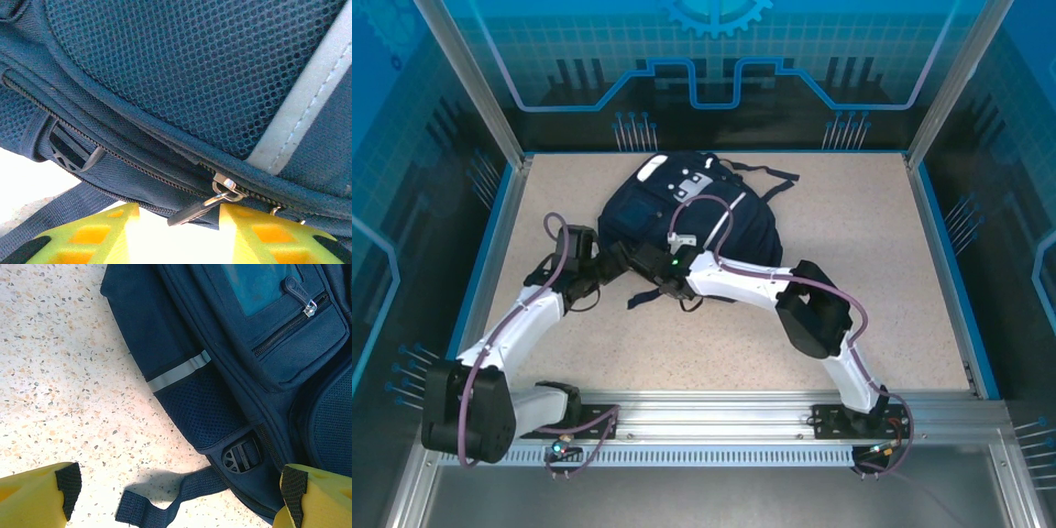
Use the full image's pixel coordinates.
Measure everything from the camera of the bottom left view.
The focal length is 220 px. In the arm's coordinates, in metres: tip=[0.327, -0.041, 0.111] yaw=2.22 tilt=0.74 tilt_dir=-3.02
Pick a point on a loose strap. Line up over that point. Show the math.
Loose strap: pixel (156, 516)
Where the gripper would land: (129, 453)
Error right in the picture ≈ 0.025 m
Error up in the picture ≈ -0.054 m
Picture right, in the arm's axes = (cos(yaw), sin(yaw)) = (cos(2.22), sin(2.22)) = (-0.605, 0.797)
Picture up, in the arm's axes = (-sin(yaw), cos(yaw)) = (-0.797, -0.605)
Move = error right × picture right + error up × picture up = 0.025 × (-0.605, 0.797) + (-0.054) × (-0.797, -0.605) = (0.028, 0.053) m
Target = tip + move = (0.327, -0.041) + (0.028, 0.053) = (0.355, 0.012) m
Distance to move = √(0.028² + 0.053²) = 0.060 m
Lined up to begin with (within 0.02 m)? 0.060 ≥ 0.02, so no
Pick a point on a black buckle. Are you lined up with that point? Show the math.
Black buckle: pixel (241, 456)
Where the gripper would land: (129, 453)
Error right in the picture ≈ 0.087 m
Error up in the picture ≈ -0.002 m
Picture right, in the arm's axes = (cos(yaw), sin(yaw)) = (cos(2.22), sin(2.22)) = (-0.605, 0.797)
Picture up, in the arm's axes = (-sin(yaw), cos(yaw)) = (-0.797, -0.605)
Move = error right × picture right + error up × picture up = 0.087 × (-0.605, 0.797) + (-0.002) × (-0.797, -0.605) = (-0.051, 0.071) m
Target = tip + move = (0.327, -0.041) + (-0.051, 0.071) = (0.276, 0.030) m
Distance to move = √((-0.051)² + 0.071²) = 0.087 m
Lined up (within 0.02 m)? 0.087 ≥ 0.02, so no
